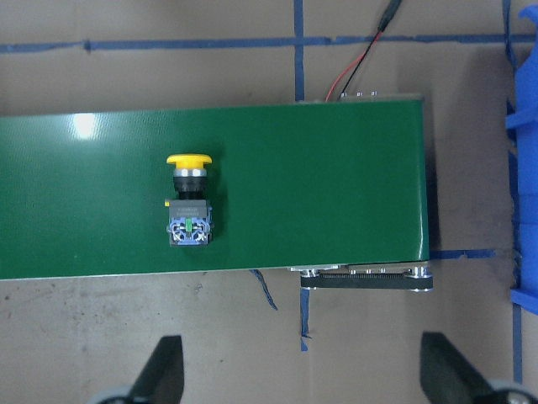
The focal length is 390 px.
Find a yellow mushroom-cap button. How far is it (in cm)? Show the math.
Position in the image: (189, 162)
Edges: (166, 161), (211, 161)
Size in the image = 211 - 166 = 45 px
Real size: about 4.0 cm
Distance from the camera = focal length * real size / size in the image = 390 * 4.0 / 45 = 34.7 cm
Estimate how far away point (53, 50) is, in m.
0.432
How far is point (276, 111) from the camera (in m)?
0.365
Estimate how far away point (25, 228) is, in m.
0.363
